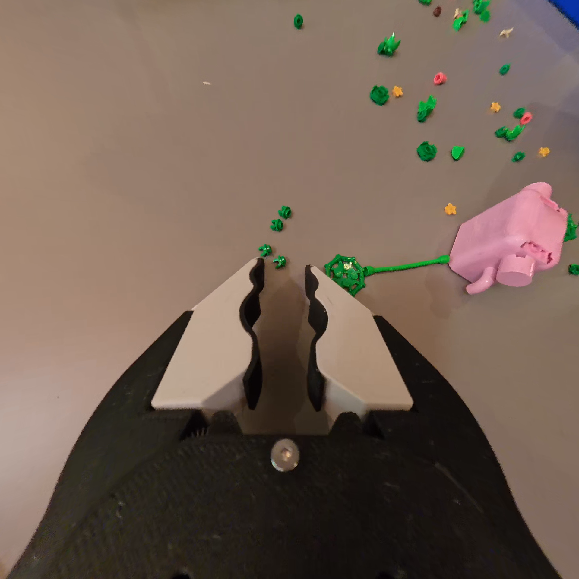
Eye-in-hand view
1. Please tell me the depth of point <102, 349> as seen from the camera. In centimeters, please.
In camera coordinates, point <102, 349> has a depth of 12.5 cm.
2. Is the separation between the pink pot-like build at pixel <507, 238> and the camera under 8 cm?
No
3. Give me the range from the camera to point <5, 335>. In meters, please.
From the viewpoint of this photo, point <5, 335> is 0.117 m away.
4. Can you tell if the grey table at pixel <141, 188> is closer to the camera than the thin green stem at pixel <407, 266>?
Yes
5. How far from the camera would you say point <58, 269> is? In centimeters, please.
The distance from the camera to point <58, 269> is 12.9 cm.
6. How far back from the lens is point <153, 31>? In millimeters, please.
Point <153, 31> sits 176 mm from the camera.
